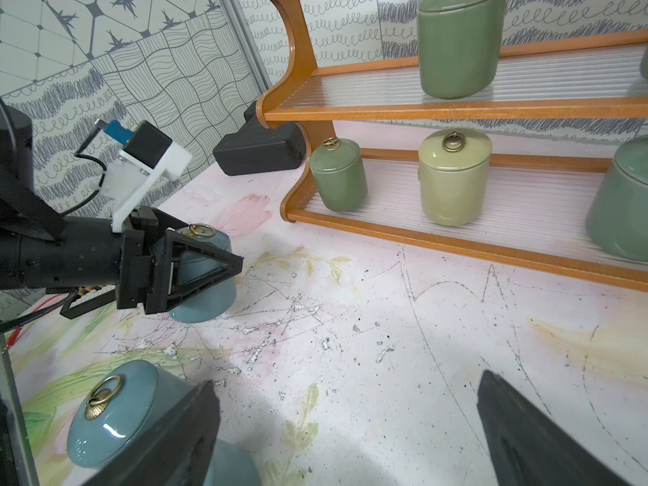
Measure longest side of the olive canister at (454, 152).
about 108 mm

